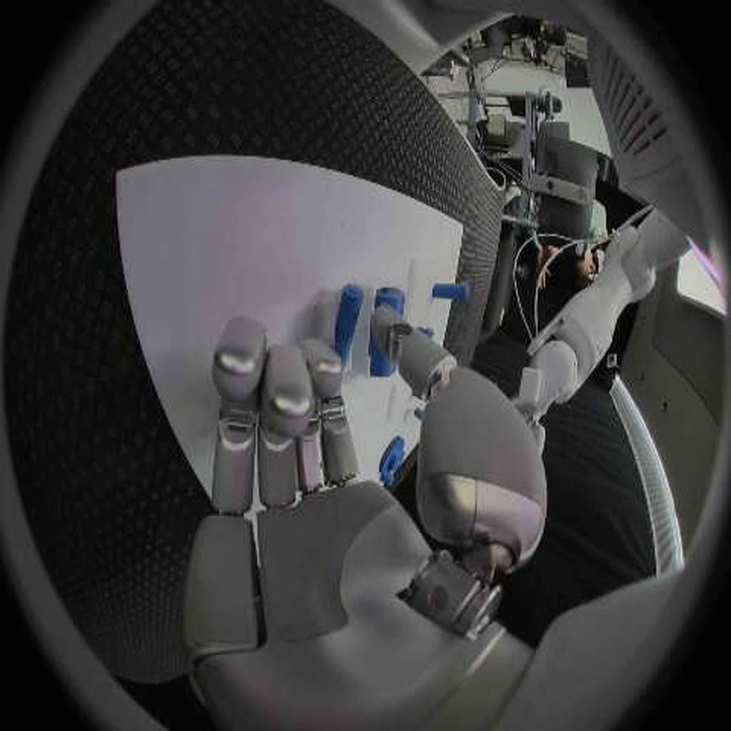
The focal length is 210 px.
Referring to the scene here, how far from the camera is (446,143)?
0.198 meters

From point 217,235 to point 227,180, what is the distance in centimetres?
2.4

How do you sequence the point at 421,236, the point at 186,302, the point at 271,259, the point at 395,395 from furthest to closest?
the point at 395,395 → the point at 421,236 → the point at 271,259 → the point at 186,302

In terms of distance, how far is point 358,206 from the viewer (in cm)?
14.0

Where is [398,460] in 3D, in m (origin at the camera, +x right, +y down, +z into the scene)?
(0.065, 0.138, 0.345)

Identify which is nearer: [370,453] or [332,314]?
[332,314]

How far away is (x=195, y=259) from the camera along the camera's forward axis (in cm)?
7.7

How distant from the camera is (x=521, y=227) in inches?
33.07

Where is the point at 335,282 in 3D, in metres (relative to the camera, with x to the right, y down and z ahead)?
(-0.019, -0.048, 0.149)

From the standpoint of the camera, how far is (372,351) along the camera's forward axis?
173 millimetres

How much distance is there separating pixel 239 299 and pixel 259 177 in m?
0.056

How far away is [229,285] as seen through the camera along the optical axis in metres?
0.095

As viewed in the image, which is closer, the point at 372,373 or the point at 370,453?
the point at 372,373

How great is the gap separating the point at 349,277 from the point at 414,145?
0.138 m

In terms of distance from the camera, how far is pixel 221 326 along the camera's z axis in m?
0.099

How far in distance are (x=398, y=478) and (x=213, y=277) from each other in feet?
1.503

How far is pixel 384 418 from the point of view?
0.905 ft
